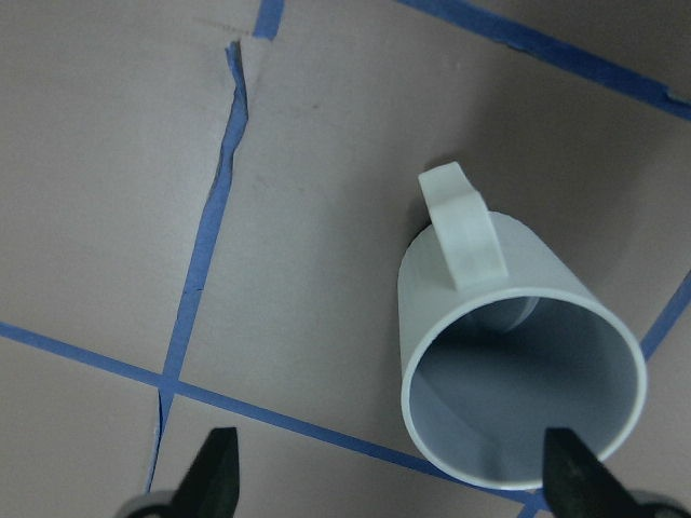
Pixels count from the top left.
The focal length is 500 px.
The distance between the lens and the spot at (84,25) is 22.2cm.
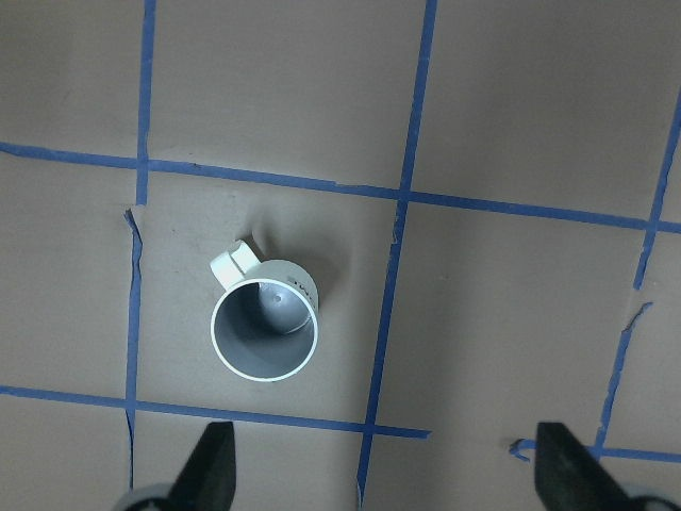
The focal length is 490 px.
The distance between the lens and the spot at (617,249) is 47.5cm.
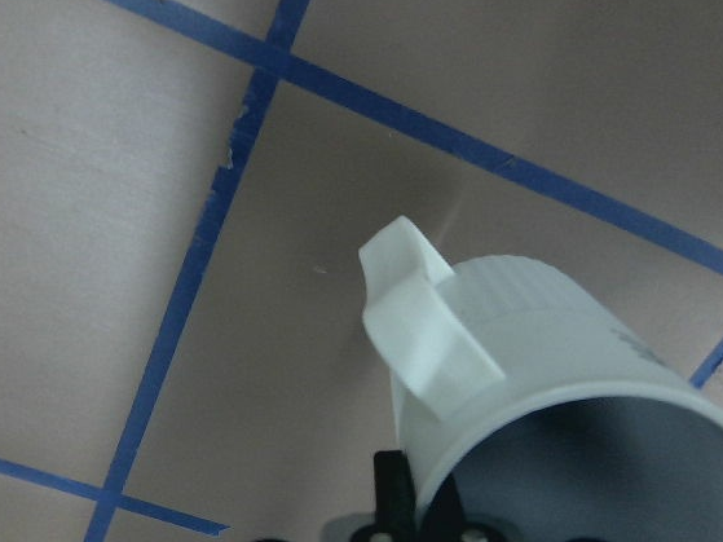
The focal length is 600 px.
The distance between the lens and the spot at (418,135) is 23.8cm.
